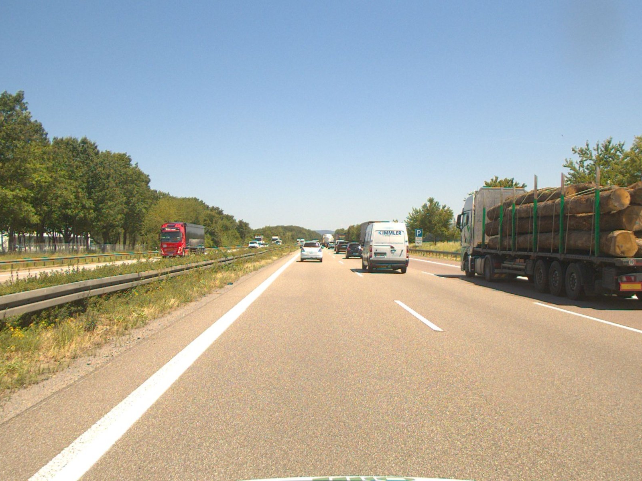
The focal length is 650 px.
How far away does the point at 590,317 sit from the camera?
45.6ft

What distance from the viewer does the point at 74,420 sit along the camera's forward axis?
218 inches

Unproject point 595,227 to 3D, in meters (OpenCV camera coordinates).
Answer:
(7.68, -0.34, 18.03)

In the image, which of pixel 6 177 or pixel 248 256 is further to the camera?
pixel 6 177

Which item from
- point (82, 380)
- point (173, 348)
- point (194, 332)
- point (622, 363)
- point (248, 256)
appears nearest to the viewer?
point (82, 380)

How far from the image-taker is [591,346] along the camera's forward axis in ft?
32.3

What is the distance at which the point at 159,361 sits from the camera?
8.21 meters

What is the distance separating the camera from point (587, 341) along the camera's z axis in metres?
10.4

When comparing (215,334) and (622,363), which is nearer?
(622,363)

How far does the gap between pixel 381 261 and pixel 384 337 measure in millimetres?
21098

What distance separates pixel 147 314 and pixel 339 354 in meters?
5.37

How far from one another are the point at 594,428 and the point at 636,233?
1109cm

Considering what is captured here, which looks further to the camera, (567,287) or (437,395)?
(567,287)

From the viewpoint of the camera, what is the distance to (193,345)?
31.4 ft

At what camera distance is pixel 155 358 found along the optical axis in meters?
8.35

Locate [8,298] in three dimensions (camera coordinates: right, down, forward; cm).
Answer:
(-417, 74, 871)

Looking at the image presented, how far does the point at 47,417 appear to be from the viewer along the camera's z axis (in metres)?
5.66

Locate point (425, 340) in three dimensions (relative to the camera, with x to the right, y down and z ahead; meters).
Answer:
(1.65, 1.52, 10.27)

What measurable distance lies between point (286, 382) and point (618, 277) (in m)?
13.0

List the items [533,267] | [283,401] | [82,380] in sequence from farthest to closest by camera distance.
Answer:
[533,267] > [82,380] > [283,401]

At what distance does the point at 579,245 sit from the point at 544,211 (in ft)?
9.47

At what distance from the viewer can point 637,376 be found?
771 centimetres

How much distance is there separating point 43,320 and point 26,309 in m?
0.74
